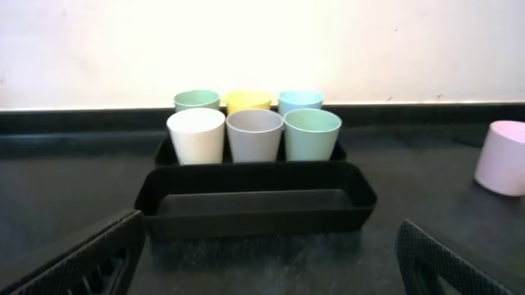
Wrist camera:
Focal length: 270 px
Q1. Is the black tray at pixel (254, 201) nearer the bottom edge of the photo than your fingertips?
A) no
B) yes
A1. A

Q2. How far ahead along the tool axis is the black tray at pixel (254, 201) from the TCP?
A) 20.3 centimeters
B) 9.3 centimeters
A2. A

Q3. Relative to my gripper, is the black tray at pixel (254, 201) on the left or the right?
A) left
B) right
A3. A

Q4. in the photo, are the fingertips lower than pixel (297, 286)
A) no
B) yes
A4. A

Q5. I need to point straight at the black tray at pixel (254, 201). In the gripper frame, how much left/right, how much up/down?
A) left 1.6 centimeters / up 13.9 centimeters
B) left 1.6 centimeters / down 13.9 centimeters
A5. B

